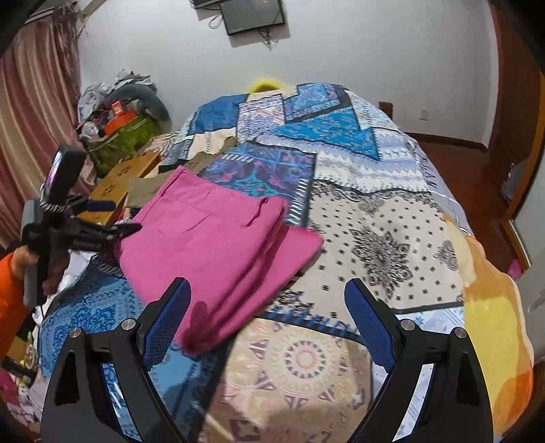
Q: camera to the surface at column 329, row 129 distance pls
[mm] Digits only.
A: 435
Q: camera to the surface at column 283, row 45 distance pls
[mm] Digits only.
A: 1042
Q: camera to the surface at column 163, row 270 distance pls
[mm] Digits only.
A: 169
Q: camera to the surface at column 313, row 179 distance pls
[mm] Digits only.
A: 354
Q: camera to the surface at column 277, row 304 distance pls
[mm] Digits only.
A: 161
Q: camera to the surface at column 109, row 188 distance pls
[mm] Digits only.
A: 696
